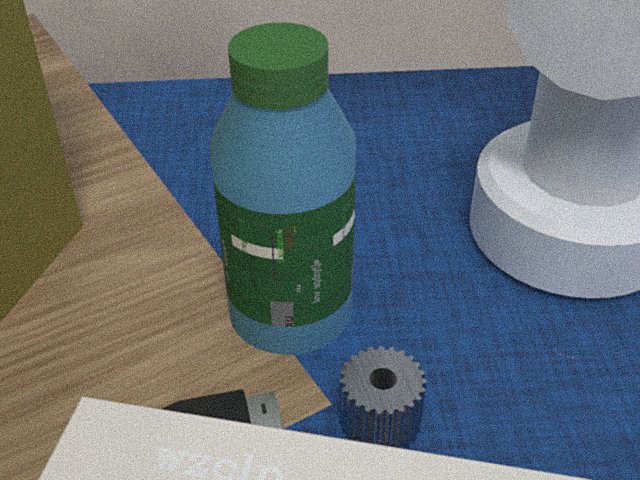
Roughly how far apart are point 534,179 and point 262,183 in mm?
122

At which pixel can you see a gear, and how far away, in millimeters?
[378, 407], 249 millimeters

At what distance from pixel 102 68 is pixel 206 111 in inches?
12.34

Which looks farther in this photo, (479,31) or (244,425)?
(479,31)

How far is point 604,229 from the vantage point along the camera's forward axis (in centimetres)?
29.2

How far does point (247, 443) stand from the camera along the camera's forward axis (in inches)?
7.77

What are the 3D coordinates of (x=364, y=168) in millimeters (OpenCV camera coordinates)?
(21, -34, 382)

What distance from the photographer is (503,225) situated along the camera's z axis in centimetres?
31.0

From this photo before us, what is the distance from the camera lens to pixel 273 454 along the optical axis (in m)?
0.195

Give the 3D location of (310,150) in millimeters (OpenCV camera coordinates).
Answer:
(-3, -27, 242)

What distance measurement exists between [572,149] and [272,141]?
0.118 metres

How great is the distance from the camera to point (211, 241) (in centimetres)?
34.3

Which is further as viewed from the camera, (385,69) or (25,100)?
(385,69)

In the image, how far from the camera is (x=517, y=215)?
30.3 centimetres

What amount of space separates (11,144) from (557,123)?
0.651 feet

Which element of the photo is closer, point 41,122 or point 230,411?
point 230,411

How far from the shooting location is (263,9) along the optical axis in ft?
2.196

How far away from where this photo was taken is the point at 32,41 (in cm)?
29.2
